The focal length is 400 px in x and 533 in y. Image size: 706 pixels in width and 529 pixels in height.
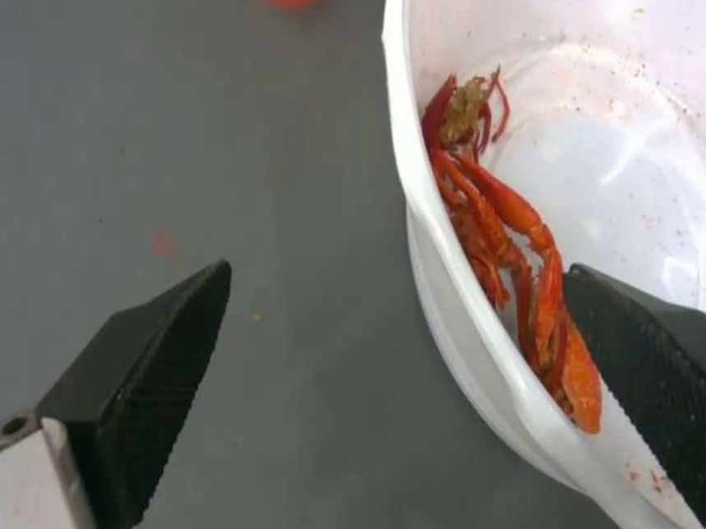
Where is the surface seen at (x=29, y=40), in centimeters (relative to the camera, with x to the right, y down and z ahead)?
(-16.8, -8.7, 21.1)

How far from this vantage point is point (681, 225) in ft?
0.683

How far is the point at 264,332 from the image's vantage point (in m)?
0.177

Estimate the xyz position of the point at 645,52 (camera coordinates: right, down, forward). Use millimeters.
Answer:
(168, -91, 224)

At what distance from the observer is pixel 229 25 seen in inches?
8.84

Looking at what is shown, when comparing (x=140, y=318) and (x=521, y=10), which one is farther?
(x=521, y=10)

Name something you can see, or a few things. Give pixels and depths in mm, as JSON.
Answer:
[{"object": "bowl", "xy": [624, 145], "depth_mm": 220}, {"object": "mat", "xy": [173, 128], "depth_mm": 203}]

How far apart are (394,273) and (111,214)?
13.4 centimetres

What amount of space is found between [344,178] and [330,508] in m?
0.115

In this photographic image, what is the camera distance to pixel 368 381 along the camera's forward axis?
0.572 feet

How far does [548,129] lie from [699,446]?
17.3cm

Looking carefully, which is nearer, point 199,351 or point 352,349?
point 199,351

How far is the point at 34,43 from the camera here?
0.691 feet

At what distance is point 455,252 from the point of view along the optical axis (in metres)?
0.095

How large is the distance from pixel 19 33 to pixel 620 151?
0.326 m

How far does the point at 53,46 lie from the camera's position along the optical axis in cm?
21.1

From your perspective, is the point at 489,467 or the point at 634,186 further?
the point at 634,186

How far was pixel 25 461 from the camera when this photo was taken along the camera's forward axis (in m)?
0.063
